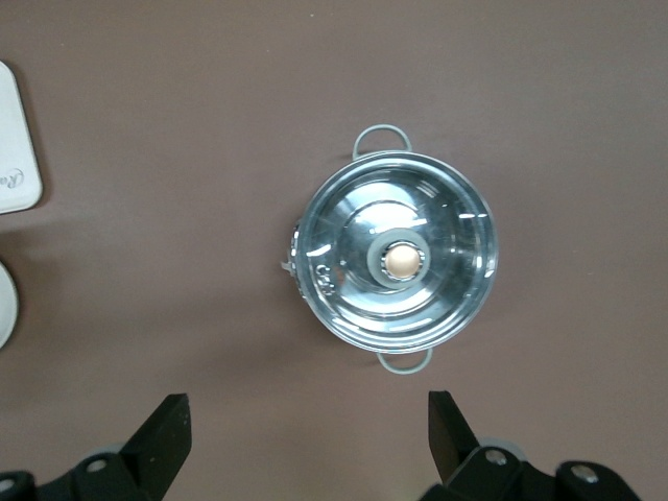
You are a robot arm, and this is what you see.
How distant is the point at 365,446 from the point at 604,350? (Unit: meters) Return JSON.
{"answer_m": 0.405}
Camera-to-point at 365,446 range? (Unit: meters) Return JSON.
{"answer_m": 0.643}
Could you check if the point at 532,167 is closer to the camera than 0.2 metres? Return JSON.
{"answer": false}
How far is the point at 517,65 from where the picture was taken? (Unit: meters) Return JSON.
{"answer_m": 0.583}
